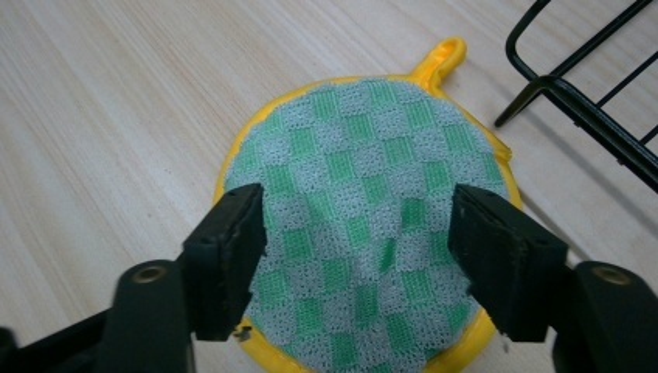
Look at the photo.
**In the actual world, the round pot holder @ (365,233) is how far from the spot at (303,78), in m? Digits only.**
0.088

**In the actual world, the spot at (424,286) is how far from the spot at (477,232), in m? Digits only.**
0.037

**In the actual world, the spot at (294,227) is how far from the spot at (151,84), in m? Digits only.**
0.113

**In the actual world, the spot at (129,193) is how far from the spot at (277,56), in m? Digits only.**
0.095

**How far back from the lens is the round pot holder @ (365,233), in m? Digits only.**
0.112

